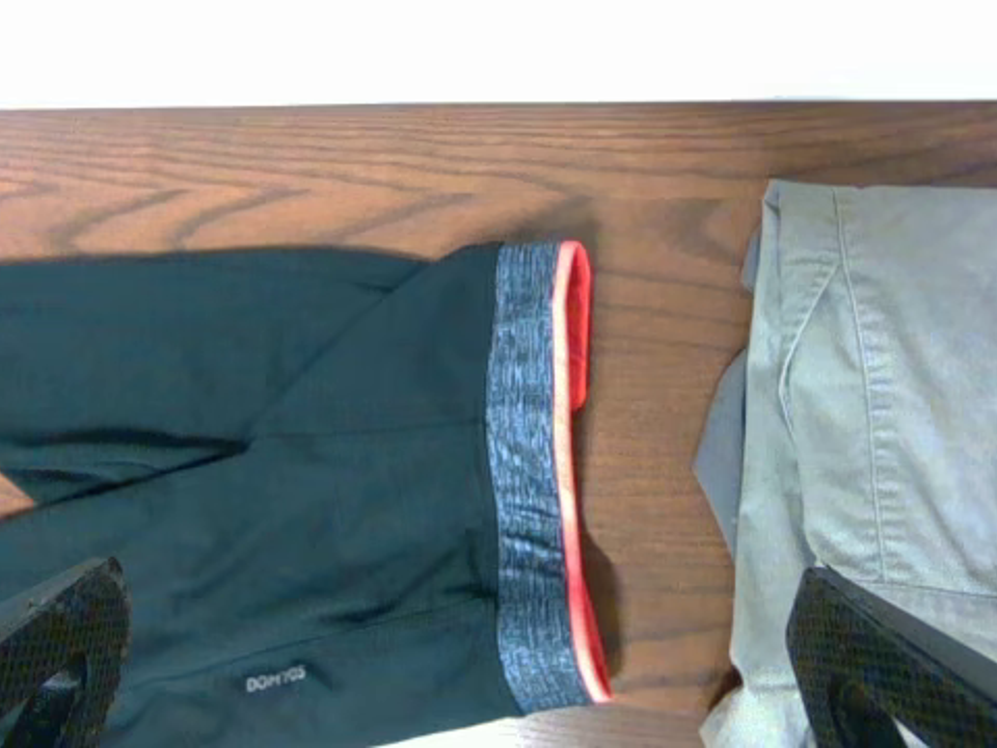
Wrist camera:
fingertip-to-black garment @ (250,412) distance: 360 millimetres
